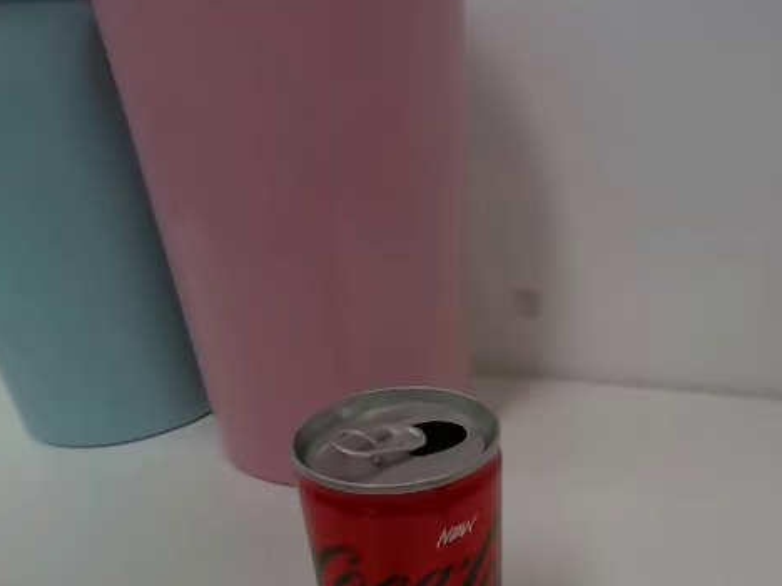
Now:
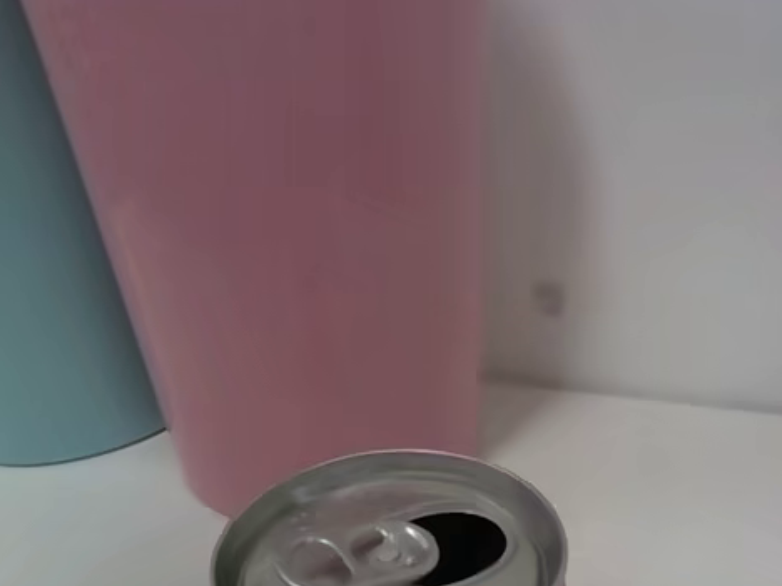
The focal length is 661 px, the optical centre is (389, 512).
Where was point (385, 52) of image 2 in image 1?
[388, 119]
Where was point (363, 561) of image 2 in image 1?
[381, 442]
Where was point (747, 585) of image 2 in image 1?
[675, 518]
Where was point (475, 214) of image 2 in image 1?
[460, 234]
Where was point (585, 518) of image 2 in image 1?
[552, 474]
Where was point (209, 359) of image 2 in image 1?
[253, 349]
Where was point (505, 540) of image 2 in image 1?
[466, 432]
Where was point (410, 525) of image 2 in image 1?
[409, 426]
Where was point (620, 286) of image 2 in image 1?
[584, 291]
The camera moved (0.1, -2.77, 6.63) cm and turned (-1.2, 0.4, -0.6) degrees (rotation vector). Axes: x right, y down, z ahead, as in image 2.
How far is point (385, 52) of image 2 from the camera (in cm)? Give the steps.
In image 1: (388, 119)
Lens distortion: too large to triangulate
Depth ≈ 19.1 cm
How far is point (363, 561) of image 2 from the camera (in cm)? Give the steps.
In image 1: (381, 442)
Lens distortion: small
Corrected for the turn = (381, 442) rotated by (1.2, -0.4, 0.6) degrees = (377, 428)
Disparity in y = 428 - 561 = -133 px
Pixels from centre = 428 - 512 = -84 px
Depth = (focal length × move down - pixels from centre × move ahead) / disparity = (661 × (-2.77) - (-84) × 6.63) / (-133) = (-1830.97 - (-556.92)) / (-133) = -1274.05 / (-133) = 9.6 cm
